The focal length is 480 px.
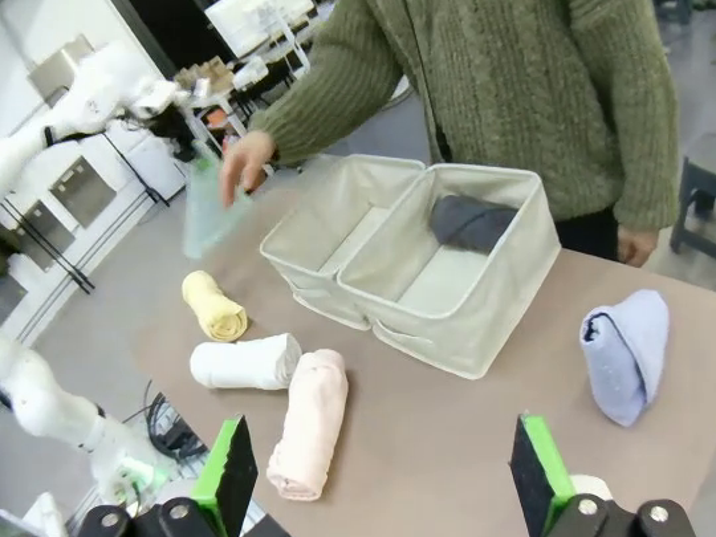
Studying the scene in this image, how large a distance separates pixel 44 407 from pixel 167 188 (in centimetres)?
366.1

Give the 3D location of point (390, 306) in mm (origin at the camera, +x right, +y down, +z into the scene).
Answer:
(42, 50, 622)

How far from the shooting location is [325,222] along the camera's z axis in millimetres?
955

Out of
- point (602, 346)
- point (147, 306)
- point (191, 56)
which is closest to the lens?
point (602, 346)

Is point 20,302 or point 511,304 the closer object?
point 511,304

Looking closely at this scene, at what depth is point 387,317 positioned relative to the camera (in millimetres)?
659

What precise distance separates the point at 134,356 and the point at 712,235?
6.666 feet

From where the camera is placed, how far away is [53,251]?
3.665m

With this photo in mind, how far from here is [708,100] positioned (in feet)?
6.747

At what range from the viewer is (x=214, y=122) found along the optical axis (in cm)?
342.8

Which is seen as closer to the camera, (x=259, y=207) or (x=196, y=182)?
(x=196, y=182)

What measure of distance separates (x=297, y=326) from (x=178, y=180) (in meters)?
3.691

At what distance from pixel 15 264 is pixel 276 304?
3.747 metres

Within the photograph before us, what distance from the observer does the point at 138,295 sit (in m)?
3.207

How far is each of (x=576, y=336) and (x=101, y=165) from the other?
4239 millimetres

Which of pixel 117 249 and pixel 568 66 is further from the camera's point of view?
pixel 117 249

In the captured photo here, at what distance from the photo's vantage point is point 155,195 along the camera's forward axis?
4112mm

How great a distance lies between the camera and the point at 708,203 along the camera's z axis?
159.1 cm

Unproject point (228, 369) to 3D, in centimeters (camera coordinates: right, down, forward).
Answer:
(-22.3, 17.1, 79.6)

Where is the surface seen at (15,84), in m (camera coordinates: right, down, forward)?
(-2.893, -1.601, 3.129)

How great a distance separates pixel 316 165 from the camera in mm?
3299

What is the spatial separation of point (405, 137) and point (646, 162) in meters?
2.575

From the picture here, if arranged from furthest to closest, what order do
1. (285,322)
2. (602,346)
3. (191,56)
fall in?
(191,56), (285,322), (602,346)
